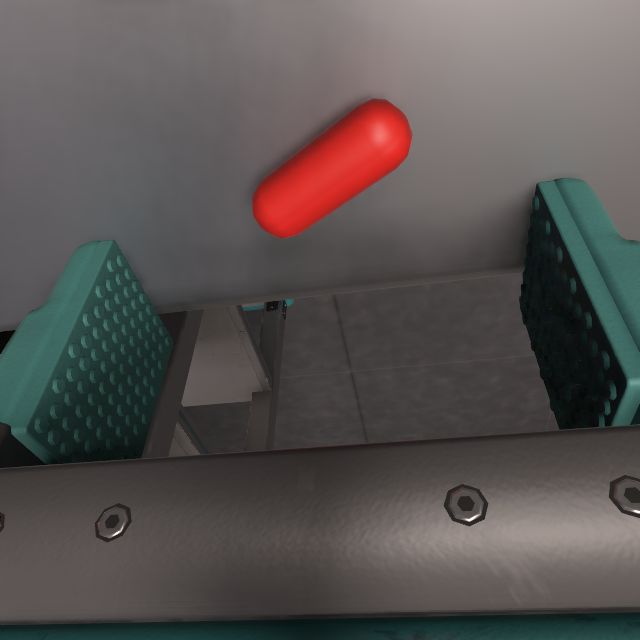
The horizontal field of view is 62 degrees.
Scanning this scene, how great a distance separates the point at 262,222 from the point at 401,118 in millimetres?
33

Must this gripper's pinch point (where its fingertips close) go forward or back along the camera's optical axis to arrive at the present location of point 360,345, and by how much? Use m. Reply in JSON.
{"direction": "forward", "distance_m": 1.333}

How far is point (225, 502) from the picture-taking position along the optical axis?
0.215 ft

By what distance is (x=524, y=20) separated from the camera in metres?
0.088

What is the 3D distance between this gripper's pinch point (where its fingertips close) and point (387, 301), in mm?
1217

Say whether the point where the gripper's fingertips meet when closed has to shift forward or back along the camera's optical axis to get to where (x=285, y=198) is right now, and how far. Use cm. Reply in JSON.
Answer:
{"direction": "back", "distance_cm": 3.0}

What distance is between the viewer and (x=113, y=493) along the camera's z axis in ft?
0.227

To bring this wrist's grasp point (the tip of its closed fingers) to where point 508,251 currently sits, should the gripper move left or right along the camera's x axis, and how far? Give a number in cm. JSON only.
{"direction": "right", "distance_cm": 4.3}

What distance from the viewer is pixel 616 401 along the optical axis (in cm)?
8.0

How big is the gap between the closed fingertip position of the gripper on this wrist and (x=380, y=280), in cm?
1.4

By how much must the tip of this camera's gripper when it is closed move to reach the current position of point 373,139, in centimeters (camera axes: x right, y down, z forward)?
(0.8, -2.0, -3.9)

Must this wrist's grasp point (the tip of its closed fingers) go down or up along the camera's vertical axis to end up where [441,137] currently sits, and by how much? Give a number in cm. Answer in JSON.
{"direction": "up", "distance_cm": 2.4}

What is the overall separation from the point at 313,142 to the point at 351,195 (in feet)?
0.039

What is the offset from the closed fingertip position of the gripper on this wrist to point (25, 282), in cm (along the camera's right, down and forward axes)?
(-7.7, 0.2, 0.5)

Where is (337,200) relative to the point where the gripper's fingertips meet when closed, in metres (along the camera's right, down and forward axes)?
(0.002, -0.011, -0.030)

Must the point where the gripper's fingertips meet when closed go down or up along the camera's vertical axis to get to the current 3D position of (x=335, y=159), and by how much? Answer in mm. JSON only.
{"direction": "up", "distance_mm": 17}

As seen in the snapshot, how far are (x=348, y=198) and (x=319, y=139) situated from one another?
0.040 ft

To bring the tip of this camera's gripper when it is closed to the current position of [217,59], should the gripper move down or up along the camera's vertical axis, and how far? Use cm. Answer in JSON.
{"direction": "up", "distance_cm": 3.5}

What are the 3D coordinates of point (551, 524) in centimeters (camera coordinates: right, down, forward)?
(2.5, 2.2, 5.7)

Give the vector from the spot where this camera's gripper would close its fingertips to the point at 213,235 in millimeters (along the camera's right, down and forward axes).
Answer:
(-26, -8, -8)
